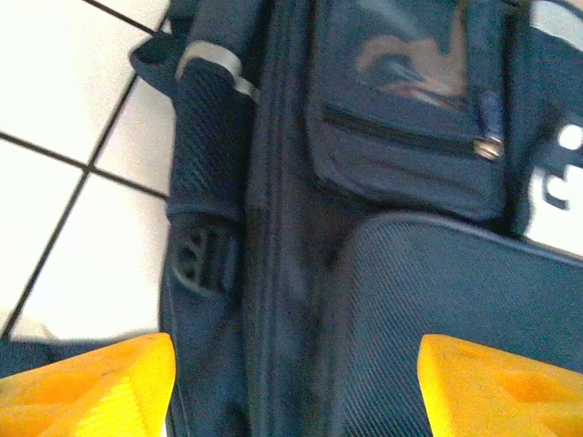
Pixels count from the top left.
Q1. Answer left or right: which side of the hand is the zipped pocket at (401, 137) on in the photo?
Options: left | right
A1. right

Q2. If the zipped pocket at (401, 137) were slid to the strap buckle at (193, 259), which way would it move in the image, down or up?
Options: down | up
A2. down

Q3. Which direction should the gripper move sideways to line up with the strap buckle at (193, 259)?
Options: left | right
A3. left

